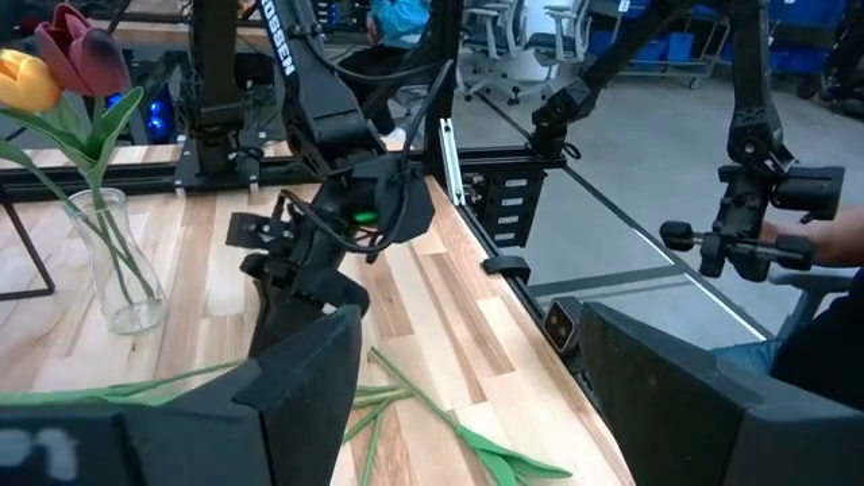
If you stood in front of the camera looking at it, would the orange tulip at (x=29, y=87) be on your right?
Yes.
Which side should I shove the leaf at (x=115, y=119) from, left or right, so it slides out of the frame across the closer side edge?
Right.
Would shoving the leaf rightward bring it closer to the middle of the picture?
Yes.
